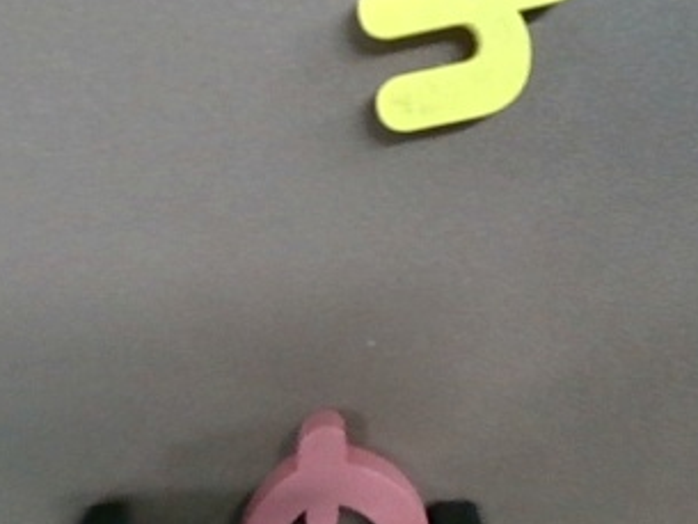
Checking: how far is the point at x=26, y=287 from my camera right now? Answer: 148 millimeters
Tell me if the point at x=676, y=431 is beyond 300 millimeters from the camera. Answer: no
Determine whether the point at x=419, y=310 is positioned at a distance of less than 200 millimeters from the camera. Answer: yes
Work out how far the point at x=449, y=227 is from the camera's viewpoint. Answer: 146 millimeters
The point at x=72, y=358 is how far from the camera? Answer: 150 millimeters
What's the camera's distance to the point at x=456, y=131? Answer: 142 millimeters
